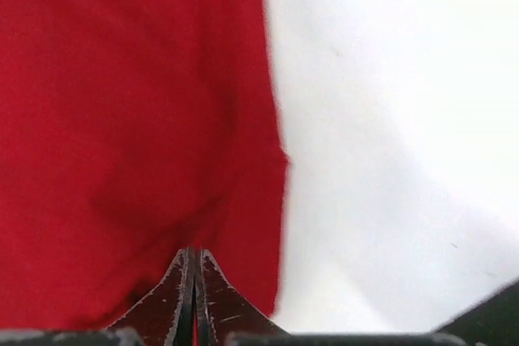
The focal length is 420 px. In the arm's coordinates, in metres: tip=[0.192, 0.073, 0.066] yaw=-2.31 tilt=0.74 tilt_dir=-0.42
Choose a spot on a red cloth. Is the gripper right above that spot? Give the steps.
Red cloth: at (64, 119)
Where the gripper would land: (219, 235)
Gap right in the picture ≈ -0.079 m
Gap up in the picture ≈ 0.051 m
Picture right, in the arm's axes = (cos(yaw), sin(yaw)) = (cos(-2.31), sin(-2.31)) = (-0.674, -0.739)
Picture up, in the arm's axes = (-sin(yaw), cos(yaw)) = (0.739, -0.674)
Move = gap right · picture right + gap up · picture up = -0.079 · (-0.674, -0.739) + 0.051 · (0.739, -0.674) = (0.091, 0.024) m
New position = tip + move = (0.192, 0.073) + (0.091, 0.024) = (0.283, 0.097) m
Distance to move = √(0.091² + 0.024²) = 0.094 m
Lined up (within 0.02 m)? 0.094 ≥ 0.02, so no
